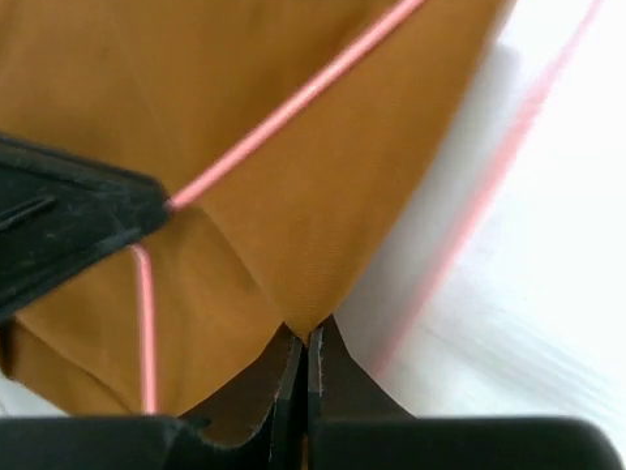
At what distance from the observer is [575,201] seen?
0.596 ft

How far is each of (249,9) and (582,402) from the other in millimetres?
211

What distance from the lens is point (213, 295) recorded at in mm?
223

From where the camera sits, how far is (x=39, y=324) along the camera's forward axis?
303 mm

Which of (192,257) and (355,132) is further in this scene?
(192,257)

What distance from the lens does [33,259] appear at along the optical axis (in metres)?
0.17

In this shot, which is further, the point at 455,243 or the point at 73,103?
the point at 73,103

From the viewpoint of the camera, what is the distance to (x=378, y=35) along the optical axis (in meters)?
0.19

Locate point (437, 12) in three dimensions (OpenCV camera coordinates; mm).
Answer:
(45, -80, 186)

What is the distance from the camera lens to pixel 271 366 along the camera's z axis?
3.99 inches

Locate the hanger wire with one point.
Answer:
[303,92]

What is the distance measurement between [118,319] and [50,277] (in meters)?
0.11

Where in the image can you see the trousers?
(303, 188)

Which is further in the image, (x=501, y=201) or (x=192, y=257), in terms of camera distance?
(x=192, y=257)

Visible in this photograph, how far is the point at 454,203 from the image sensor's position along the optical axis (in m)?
0.20

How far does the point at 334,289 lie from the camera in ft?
0.51

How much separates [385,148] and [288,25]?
0.266ft

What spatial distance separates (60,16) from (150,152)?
0.13 meters

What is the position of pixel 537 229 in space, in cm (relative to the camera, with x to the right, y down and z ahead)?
(8.3, -0.2, 18.7)
